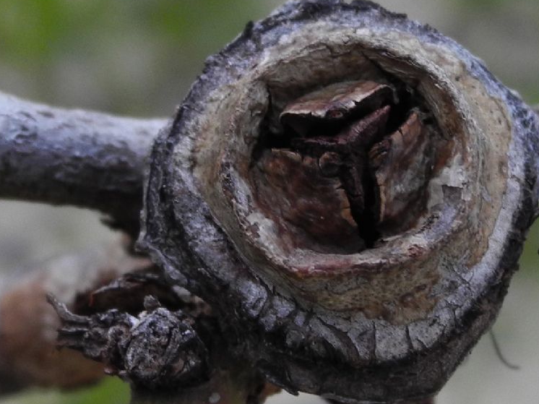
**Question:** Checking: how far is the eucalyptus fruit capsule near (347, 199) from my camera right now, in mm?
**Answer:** 49 millimetres.

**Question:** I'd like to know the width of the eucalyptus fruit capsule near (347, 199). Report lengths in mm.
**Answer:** 14 millimetres.

